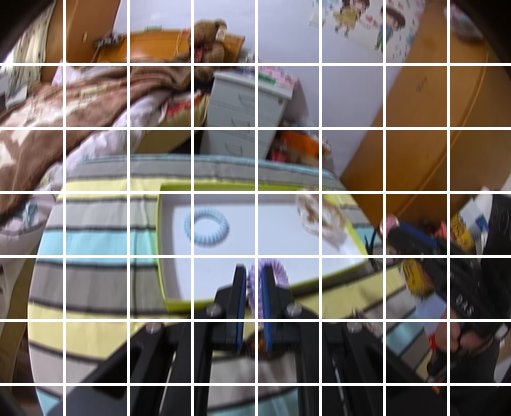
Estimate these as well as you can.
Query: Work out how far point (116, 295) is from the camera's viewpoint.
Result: 15.2 centimetres.
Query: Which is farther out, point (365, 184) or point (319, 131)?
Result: Point (319, 131).
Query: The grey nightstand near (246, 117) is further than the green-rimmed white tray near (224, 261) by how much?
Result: 68.4 centimetres.
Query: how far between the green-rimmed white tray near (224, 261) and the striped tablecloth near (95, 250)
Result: 15.6 centimetres.
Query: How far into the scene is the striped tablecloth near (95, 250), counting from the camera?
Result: 17.1 centimetres.
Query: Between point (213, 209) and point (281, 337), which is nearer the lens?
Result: Point (281, 337).
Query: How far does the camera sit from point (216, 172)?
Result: 32.5 centimetres.
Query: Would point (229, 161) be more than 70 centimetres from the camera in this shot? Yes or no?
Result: No.
